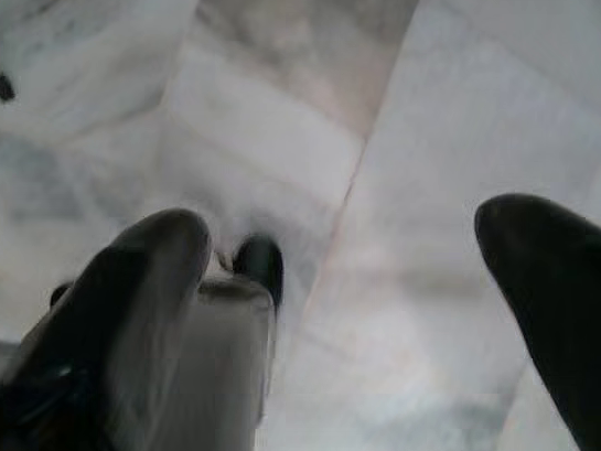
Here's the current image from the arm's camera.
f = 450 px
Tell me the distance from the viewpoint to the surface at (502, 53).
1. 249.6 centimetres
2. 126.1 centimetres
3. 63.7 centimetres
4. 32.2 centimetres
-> 3
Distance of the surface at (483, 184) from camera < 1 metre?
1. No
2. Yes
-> 2
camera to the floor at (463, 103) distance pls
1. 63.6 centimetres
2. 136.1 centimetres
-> 1
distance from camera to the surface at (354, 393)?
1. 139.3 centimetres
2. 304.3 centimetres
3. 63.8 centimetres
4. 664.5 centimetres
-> 3
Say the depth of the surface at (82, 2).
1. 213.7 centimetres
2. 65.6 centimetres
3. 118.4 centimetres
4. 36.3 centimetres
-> 2
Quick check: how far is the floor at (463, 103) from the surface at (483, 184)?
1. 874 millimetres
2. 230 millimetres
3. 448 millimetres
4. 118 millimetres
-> 4
